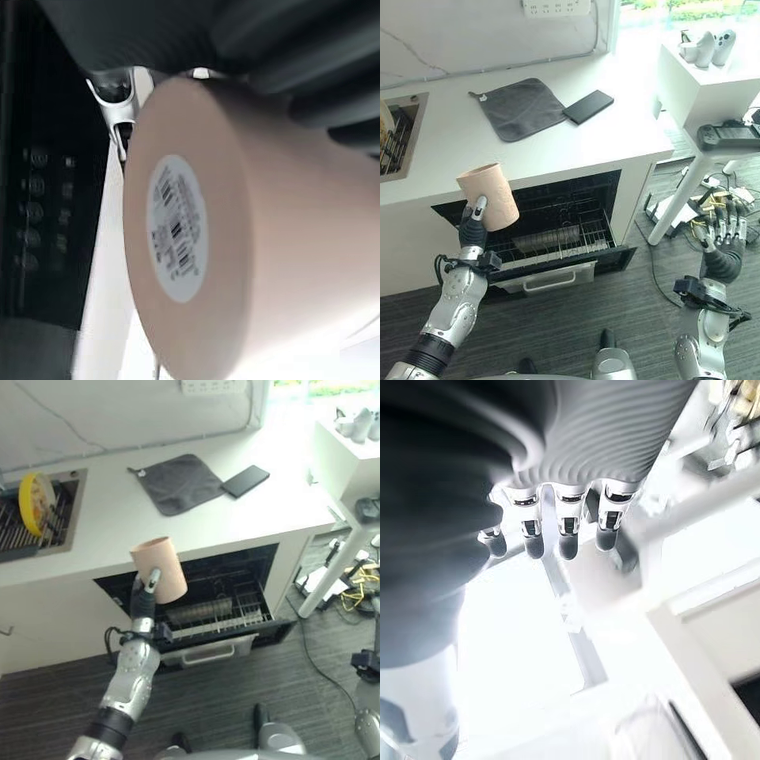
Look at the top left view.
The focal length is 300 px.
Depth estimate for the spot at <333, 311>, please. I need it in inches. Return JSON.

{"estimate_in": 2.9}

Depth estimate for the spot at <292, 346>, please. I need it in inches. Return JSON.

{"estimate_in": 2.8}

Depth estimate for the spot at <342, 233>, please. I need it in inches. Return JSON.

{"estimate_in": 3.0}

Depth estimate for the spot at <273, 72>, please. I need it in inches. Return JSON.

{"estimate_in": 2.4}

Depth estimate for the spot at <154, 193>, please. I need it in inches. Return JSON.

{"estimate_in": 4.0}

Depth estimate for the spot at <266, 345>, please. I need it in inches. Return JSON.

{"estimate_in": 2.7}

